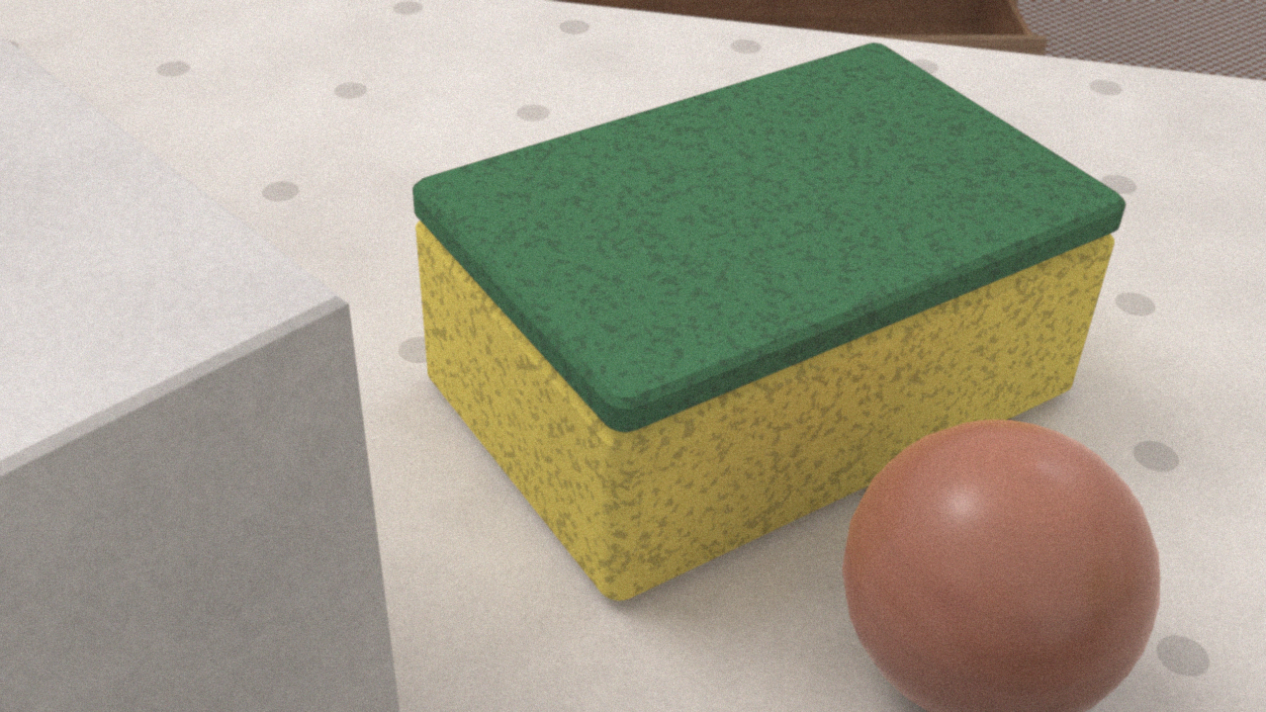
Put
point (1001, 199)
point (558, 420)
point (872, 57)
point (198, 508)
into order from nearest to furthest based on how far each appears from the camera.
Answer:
1. point (198, 508)
2. point (558, 420)
3. point (1001, 199)
4. point (872, 57)

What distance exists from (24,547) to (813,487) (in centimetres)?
12.3

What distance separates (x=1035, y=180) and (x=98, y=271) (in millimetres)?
145

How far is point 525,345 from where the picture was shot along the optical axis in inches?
7.87

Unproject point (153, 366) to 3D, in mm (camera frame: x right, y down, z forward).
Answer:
(-41, 1, 123)

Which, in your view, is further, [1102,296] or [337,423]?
[1102,296]

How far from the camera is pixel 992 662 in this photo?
0.553 ft

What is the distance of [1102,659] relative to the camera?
17.0 cm

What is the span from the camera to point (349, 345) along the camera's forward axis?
0.135 metres

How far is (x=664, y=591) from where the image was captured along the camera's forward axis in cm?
20.8

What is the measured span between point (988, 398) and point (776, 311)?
0.169 feet

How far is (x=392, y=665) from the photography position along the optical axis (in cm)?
16.5

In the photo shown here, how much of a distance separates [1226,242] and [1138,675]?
11.6 cm

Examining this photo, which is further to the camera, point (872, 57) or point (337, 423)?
point (872, 57)

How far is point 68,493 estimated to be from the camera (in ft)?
0.392

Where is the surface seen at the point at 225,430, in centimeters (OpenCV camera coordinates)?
(-3.7, 0.7, 12.9)

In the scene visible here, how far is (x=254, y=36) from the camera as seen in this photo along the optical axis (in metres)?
0.335

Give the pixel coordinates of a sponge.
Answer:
[752,302]
